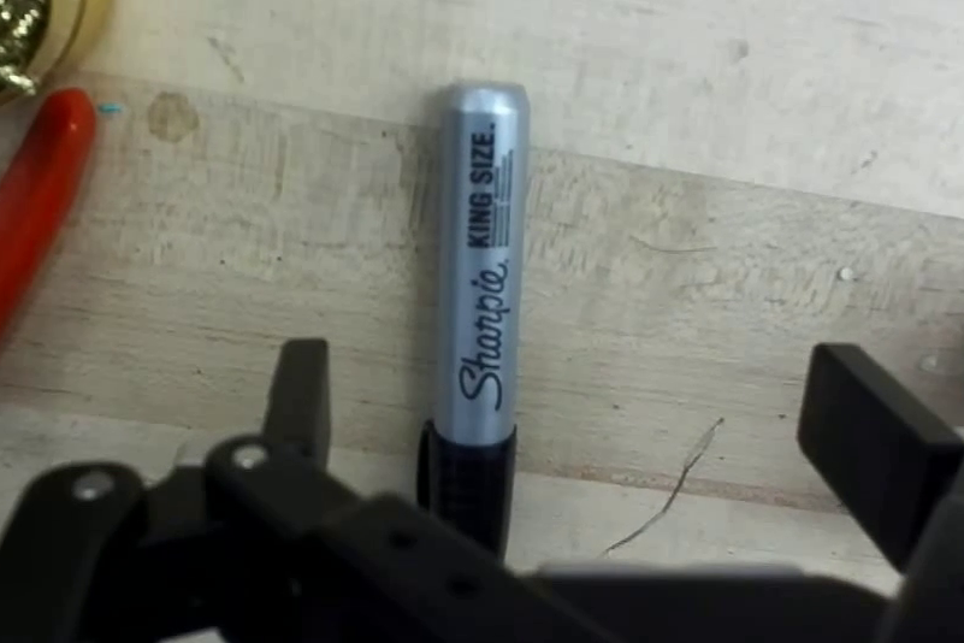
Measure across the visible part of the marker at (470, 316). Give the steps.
Physical span ≈ 2.0 cm
Endpoints: (438, 314), (519, 320)
Span in pixels = sqrt((519 - 438)^2 + (320 - 314)^2) = 81 px
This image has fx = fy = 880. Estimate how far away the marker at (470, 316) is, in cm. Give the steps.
Depth = focal length * physical span / span in pixels = 880 * 2.0 / 81 = 21.7 cm
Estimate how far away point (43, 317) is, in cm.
23.1
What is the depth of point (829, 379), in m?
0.149
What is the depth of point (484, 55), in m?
0.213
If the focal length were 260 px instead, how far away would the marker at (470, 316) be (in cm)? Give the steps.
Depth = focal length * physical span / span in pixels = 260 * 2.0 / 81 = 6.4 cm
